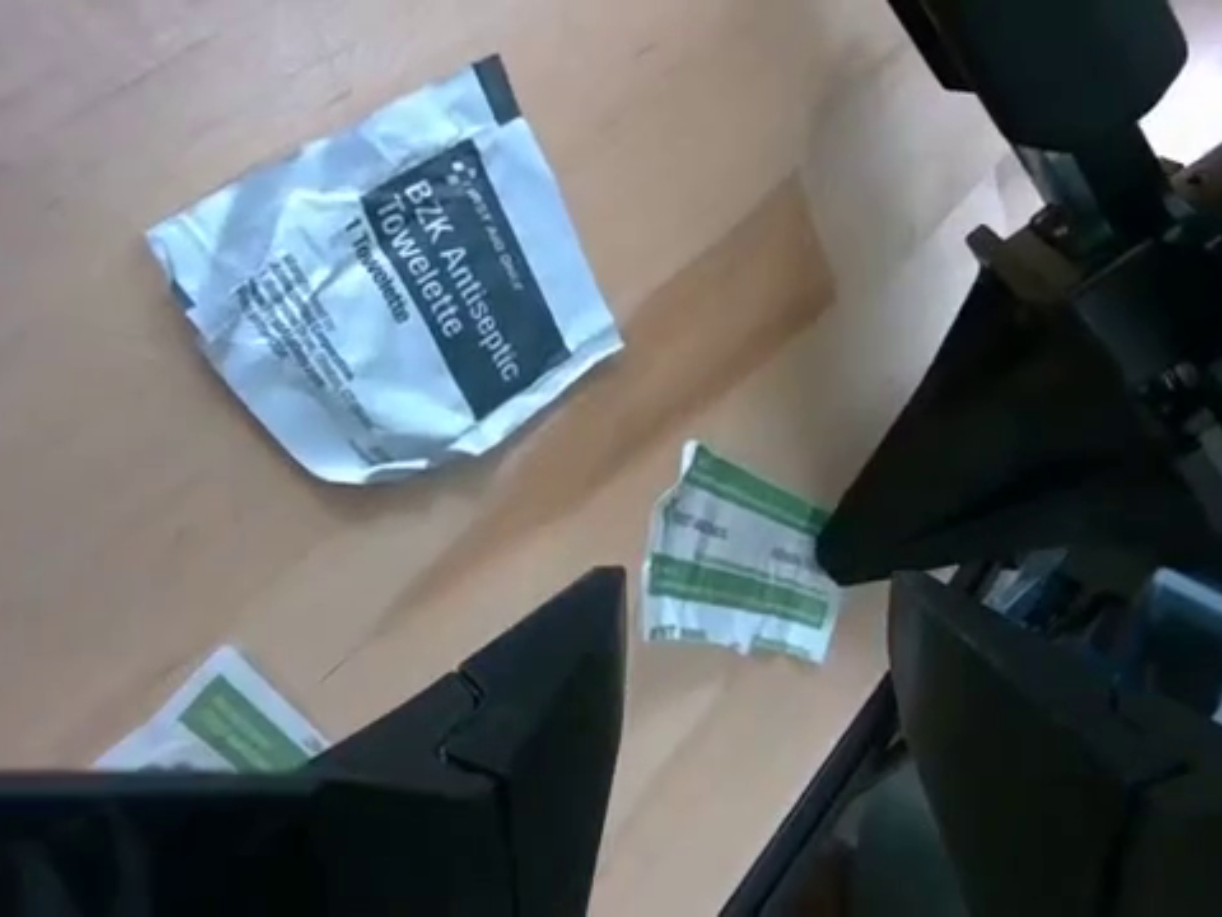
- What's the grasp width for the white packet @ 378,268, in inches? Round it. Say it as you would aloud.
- Two inches
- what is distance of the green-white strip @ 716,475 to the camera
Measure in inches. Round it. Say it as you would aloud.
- Seven inches
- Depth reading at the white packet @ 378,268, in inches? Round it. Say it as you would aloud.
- Four inches
